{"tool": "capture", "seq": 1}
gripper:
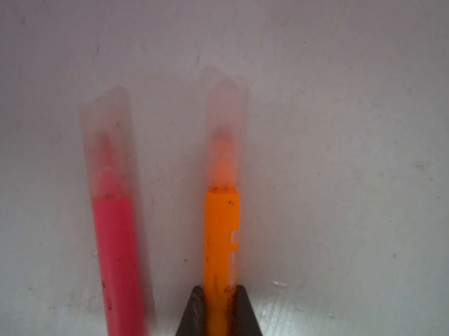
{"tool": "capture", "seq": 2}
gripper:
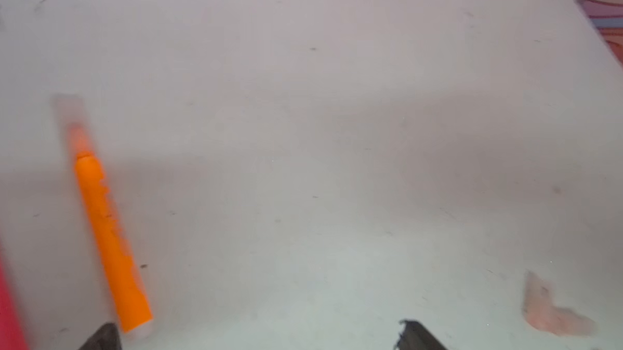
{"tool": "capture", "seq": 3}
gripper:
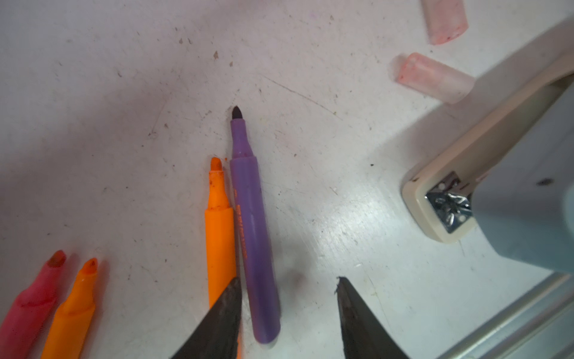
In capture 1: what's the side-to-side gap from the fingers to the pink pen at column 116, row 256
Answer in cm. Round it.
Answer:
left: 4
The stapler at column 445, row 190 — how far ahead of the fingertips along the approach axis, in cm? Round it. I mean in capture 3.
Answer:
3
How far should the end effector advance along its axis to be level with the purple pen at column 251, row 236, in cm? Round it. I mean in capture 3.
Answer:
2
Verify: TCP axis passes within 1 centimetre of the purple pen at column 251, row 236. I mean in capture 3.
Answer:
nope
